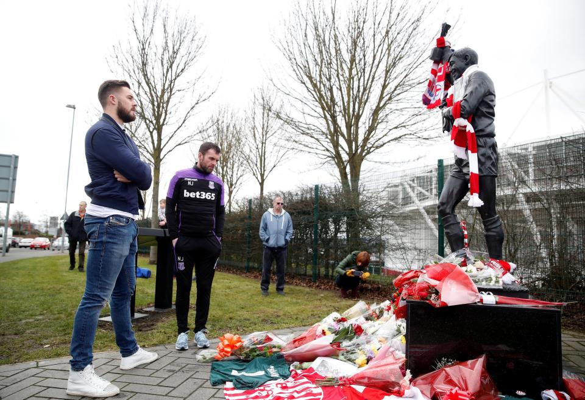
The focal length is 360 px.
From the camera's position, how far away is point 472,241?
19.3ft

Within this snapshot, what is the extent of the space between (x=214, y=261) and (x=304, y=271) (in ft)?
20.4

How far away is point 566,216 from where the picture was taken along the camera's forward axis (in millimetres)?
5070

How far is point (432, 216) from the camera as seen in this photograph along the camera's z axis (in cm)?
662

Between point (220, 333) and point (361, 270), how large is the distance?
3654 mm

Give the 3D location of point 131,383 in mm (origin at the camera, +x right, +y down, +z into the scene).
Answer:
(-1149, 1313, 2576)

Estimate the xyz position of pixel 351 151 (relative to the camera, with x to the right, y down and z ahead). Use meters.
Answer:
(1.87, -1.54, 11.34)

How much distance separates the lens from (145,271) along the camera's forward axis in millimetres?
8625

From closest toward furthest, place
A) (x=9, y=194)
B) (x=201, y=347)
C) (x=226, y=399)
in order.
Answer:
(x=226, y=399), (x=201, y=347), (x=9, y=194)

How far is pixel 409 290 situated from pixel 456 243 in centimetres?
89

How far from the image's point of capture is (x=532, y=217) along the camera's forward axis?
5.39 m

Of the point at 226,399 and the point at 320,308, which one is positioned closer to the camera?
the point at 226,399

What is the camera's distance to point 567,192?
5.05 meters

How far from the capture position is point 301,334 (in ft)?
12.6

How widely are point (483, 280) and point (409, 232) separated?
4.35 metres

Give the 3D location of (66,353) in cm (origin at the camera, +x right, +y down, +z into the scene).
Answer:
(-202, 138, 323)

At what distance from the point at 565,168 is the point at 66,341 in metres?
6.59

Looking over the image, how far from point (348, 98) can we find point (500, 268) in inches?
354

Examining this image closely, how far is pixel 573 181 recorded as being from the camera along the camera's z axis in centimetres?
501

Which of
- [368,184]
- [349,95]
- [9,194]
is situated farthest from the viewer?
[9,194]

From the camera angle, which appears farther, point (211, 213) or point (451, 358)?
point (211, 213)

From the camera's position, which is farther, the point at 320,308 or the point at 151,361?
the point at 320,308

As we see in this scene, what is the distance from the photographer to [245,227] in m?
12.2
